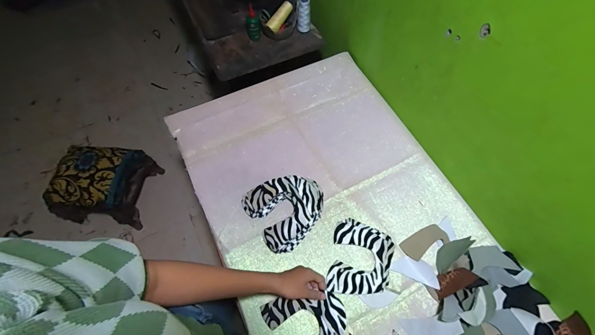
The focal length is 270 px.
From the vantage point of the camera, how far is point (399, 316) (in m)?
0.584

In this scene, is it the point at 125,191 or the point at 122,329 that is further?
the point at 125,191

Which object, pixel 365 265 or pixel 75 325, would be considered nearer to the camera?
pixel 75 325

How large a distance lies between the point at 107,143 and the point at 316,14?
1464 mm

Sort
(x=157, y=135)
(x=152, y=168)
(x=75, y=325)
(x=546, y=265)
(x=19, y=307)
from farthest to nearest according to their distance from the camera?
(x=157, y=135) → (x=152, y=168) → (x=546, y=265) → (x=75, y=325) → (x=19, y=307)

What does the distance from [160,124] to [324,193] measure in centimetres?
136.6

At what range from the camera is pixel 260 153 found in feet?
2.483

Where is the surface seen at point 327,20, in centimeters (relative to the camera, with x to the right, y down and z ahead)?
(10.5, -51.6, 94.8)

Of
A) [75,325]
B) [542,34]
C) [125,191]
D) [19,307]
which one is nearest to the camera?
[19,307]

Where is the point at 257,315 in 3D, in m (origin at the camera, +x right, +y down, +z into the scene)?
(-0.084, 0.312, 0.579)

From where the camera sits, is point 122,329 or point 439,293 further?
point 439,293

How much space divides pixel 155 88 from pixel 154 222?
90.8 centimetres

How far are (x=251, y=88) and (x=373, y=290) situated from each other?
2.136ft

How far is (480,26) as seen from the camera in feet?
1.593

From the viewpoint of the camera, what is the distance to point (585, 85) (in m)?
0.392

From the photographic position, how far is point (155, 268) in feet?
1.266

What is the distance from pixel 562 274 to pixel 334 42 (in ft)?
2.837

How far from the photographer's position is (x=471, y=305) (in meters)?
0.547

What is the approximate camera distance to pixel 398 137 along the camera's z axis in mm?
777

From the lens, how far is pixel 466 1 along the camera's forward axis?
19.48 inches

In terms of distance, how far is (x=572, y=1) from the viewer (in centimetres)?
37.0

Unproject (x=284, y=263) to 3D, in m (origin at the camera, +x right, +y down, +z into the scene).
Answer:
(-0.030, 0.222, 0.637)

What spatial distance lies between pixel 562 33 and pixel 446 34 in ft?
0.650
